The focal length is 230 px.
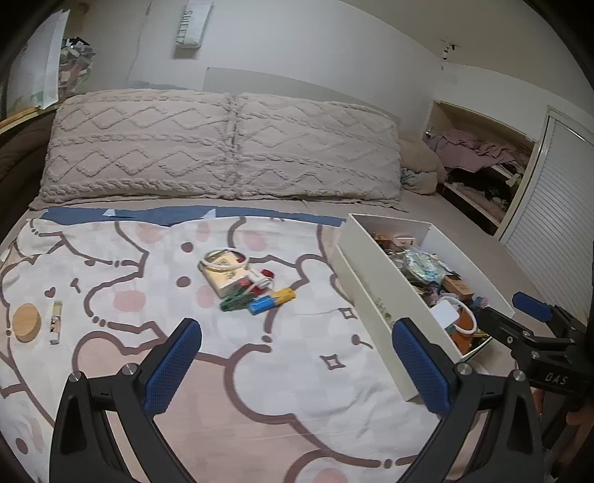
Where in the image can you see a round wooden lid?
[26,321]

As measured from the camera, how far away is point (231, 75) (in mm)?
807

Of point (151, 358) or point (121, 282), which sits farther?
point (121, 282)

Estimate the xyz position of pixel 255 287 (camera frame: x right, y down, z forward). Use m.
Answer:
(-0.062, 0.050, 0.351)

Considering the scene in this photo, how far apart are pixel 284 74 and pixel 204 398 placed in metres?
1.249

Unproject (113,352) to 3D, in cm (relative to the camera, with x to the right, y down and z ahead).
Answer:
(-23.5, 12.5, 20.5)

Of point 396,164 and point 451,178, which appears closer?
point 396,164

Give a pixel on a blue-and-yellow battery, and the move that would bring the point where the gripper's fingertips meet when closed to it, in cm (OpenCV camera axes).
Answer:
[272, 300], offset (-3.3, 3.4, 20.7)

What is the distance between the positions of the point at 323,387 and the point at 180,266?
29.0 centimetres

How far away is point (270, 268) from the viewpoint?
40.0cm

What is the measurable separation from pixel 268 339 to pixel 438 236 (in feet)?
1.482

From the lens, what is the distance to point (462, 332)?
0.251 metres

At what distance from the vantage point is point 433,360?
0.070 m

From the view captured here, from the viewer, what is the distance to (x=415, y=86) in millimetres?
1010

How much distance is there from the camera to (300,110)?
0.674 m

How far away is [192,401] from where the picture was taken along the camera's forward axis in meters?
0.197

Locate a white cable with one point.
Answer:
(226, 267)

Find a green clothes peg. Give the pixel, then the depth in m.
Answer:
(233, 300), 0.313 m

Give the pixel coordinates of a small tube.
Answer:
(56, 321)

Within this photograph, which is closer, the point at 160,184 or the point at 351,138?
the point at 160,184

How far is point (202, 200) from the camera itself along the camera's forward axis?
57.1cm

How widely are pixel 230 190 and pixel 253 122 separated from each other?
0.249 meters
